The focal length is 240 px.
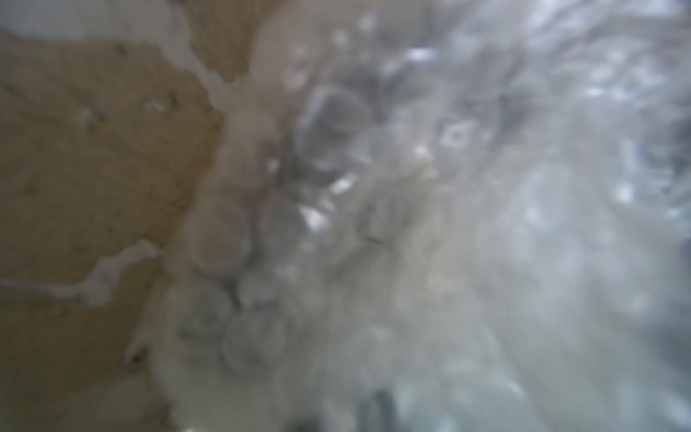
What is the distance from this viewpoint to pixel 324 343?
0.064m

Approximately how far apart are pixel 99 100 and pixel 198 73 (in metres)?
0.016

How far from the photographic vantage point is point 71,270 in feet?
0.144

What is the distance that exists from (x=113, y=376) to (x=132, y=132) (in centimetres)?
5.1

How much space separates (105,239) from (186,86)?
31 millimetres

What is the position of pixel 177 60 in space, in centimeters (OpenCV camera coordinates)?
(-3.0, -2.5, 4.3)

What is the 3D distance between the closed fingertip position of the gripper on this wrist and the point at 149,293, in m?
0.069

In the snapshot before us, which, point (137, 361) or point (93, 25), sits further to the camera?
point (137, 361)

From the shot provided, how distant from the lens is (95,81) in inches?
1.48

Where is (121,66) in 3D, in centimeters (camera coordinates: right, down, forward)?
(-3.6, -2.2, 3.9)

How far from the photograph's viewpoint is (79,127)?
1.51 inches

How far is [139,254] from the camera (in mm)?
49

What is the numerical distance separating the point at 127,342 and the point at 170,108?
49mm

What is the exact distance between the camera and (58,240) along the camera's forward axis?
4.1cm

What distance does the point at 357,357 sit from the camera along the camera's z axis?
2.63 inches

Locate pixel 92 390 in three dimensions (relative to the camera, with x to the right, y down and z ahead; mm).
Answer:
(-55, 36, 52)

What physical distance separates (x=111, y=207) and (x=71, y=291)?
0.017m

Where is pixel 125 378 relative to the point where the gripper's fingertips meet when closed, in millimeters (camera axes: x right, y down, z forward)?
(-50, -15, -40)

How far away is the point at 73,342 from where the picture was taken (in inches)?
1.87

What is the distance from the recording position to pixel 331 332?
0.065 m
